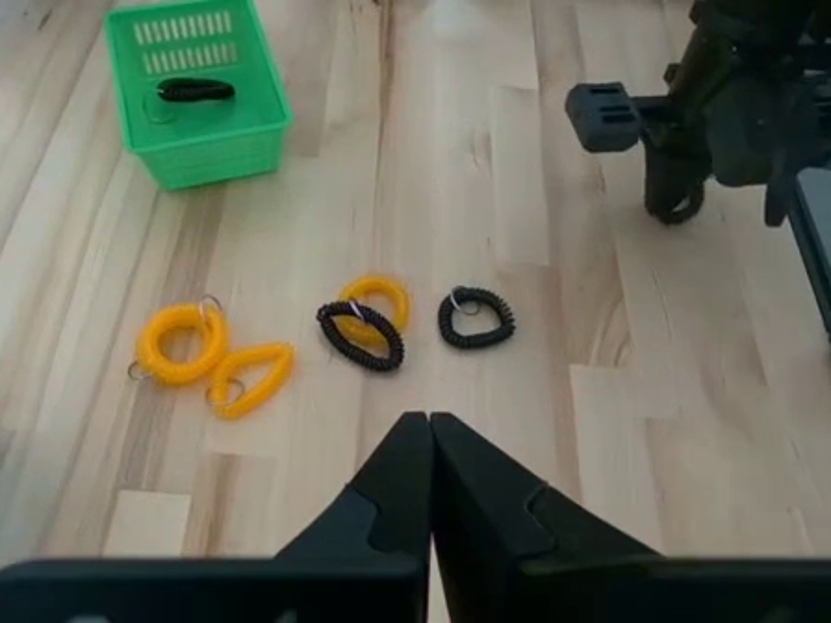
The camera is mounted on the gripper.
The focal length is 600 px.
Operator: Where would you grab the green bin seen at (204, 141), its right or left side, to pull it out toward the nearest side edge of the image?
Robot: left
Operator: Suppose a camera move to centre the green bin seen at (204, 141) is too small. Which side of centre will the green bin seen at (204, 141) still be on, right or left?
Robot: left
